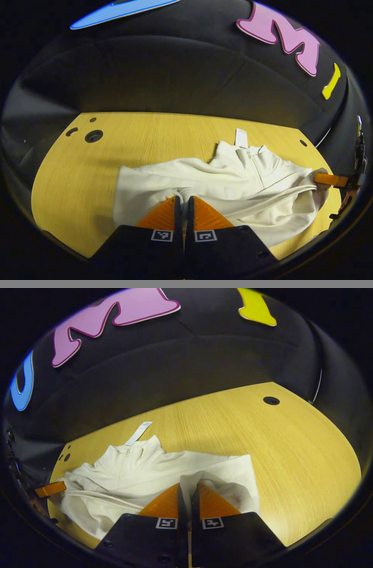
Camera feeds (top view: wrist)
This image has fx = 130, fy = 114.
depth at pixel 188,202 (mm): 120
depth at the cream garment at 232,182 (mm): 221
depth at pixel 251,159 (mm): 273
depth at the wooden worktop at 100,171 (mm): 194
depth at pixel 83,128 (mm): 276
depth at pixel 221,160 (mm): 258
